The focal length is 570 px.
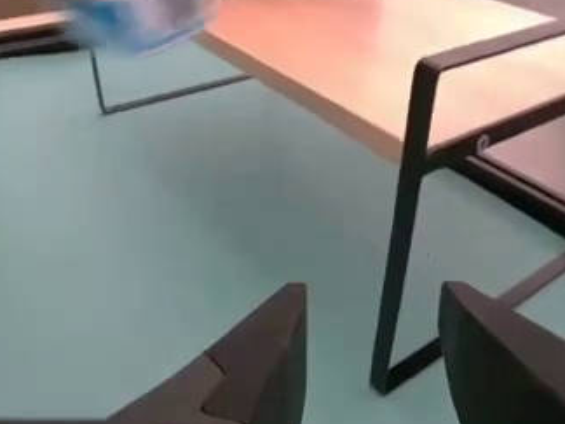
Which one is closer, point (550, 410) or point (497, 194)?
point (550, 410)

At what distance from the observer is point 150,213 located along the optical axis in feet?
1.40

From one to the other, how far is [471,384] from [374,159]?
41.4 cm

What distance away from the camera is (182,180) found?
1.514ft

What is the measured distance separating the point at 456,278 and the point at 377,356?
0.11 metres

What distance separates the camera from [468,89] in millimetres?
248

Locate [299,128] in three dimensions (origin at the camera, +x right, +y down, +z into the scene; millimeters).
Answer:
(17, -79, 534)

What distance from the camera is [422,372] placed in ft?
0.99

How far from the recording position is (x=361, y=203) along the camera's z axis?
436 millimetres

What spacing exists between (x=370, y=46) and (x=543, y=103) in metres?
0.10

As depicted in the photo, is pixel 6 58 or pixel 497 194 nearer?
pixel 497 194

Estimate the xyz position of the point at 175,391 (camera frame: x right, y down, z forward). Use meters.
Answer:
(-0.012, 0.020, 0.065)

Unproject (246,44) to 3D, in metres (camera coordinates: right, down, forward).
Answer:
(-0.019, -0.090, 0.302)

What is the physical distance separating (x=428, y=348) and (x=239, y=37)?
0.20m

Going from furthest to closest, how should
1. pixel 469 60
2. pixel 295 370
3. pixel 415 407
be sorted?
pixel 415 407, pixel 469 60, pixel 295 370

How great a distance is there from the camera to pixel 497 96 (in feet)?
0.80

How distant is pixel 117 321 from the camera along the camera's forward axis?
0.34 m

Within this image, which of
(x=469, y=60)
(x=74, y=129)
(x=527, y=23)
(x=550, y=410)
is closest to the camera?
(x=550, y=410)

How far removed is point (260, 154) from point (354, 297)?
0.618ft

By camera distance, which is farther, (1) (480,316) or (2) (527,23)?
(2) (527,23)

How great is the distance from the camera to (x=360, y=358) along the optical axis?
0.31 meters

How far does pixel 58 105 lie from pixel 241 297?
0.33 m

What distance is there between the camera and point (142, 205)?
434 millimetres
